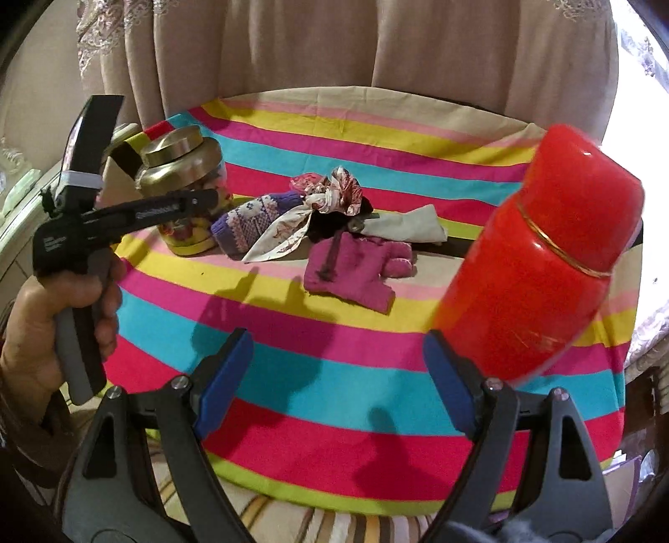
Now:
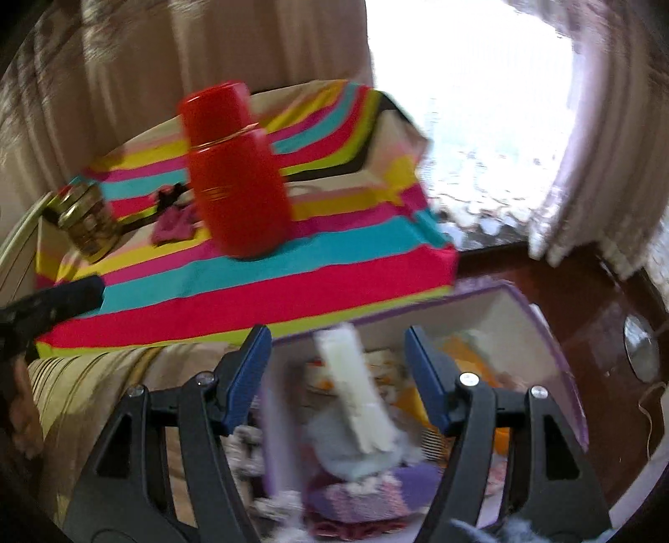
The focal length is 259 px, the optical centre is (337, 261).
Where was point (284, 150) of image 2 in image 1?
[487, 197]
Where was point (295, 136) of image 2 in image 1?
[501, 183]
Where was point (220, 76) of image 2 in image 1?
[433, 61]
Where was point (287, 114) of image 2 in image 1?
[496, 149]
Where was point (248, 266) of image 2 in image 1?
hidden
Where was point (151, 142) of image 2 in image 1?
[304, 105]
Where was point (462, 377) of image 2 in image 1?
on the gripper
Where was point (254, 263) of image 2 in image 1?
hidden
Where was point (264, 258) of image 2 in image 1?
hidden
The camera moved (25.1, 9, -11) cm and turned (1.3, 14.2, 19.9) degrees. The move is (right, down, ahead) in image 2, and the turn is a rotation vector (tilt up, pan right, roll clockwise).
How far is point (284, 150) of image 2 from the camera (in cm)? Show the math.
In image 1: (487, 197)
Lens distortion: too large to triangulate
Depth ≈ 58.4 cm
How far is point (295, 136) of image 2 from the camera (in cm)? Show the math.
In image 1: (501, 183)
Lens distortion: too large to triangulate
Depth ≈ 59.6 cm
